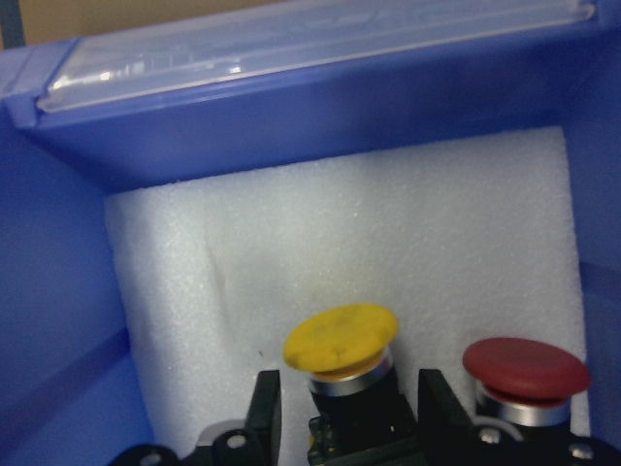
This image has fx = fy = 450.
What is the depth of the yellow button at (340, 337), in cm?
15.4
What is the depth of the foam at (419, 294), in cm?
17.3
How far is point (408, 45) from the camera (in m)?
0.128
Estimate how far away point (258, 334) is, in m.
0.175
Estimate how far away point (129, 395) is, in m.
0.173
